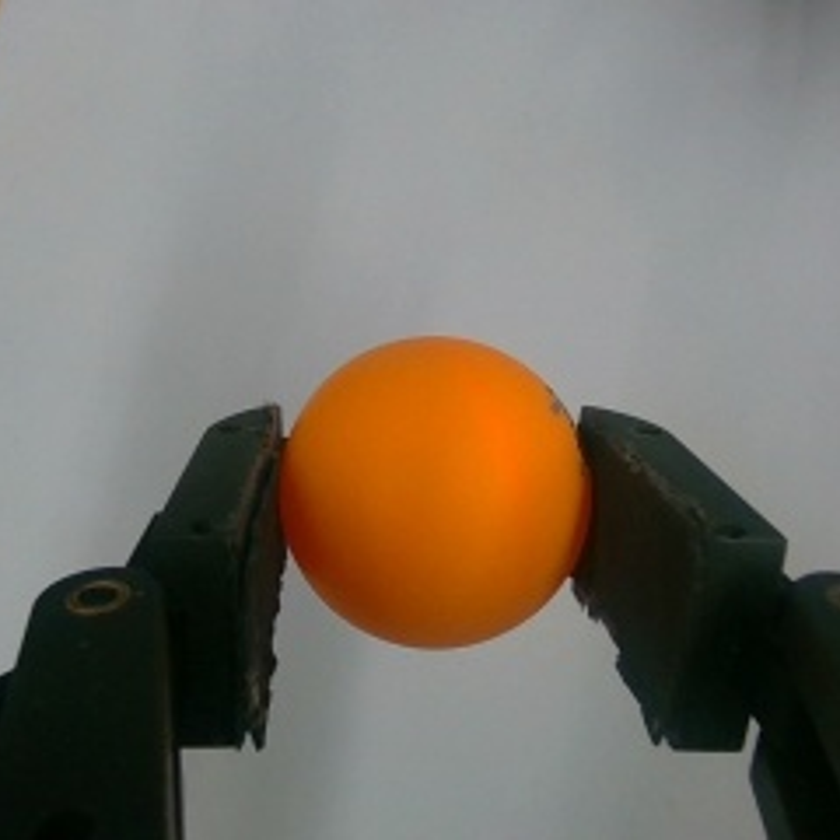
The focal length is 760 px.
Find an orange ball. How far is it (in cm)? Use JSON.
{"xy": [432, 467], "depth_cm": 7.6}
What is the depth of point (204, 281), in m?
0.312
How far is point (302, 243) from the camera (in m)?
0.307
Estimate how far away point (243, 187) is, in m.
0.320
